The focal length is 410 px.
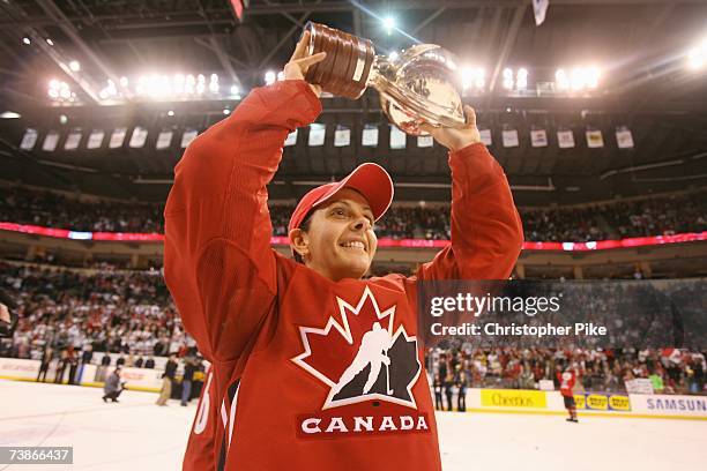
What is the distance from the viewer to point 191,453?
115 cm

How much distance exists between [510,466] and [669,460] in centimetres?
205

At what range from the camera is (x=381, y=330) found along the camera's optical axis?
1050 mm

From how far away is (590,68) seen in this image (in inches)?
519

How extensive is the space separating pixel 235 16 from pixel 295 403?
966 centimetres

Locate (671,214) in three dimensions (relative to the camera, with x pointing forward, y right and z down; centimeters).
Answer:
(1795, 1382, -93)

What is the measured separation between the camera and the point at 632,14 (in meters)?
11.0

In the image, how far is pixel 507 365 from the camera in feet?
30.1

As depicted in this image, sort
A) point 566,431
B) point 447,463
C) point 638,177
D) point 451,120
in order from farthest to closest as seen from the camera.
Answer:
1. point 638,177
2. point 566,431
3. point 447,463
4. point 451,120

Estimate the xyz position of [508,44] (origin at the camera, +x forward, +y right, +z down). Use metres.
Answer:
(10.58, 3.97, -4.89)

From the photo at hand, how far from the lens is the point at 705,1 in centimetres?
924

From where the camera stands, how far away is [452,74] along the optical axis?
140 centimetres

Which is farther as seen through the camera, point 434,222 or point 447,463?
point 434,222

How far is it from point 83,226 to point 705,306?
2399 cm

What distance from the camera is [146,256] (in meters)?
21.6

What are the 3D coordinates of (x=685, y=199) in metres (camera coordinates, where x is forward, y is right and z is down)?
(18.41, 14.78, -1.62)

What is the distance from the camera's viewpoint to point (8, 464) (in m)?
3.28

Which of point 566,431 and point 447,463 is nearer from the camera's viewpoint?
point 447,463

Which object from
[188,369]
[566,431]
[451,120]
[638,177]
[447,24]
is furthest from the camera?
[638,177]

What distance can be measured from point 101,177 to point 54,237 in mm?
3885

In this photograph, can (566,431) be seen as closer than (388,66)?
No

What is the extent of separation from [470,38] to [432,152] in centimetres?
555

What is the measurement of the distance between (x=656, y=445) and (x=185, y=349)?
11.3 meters
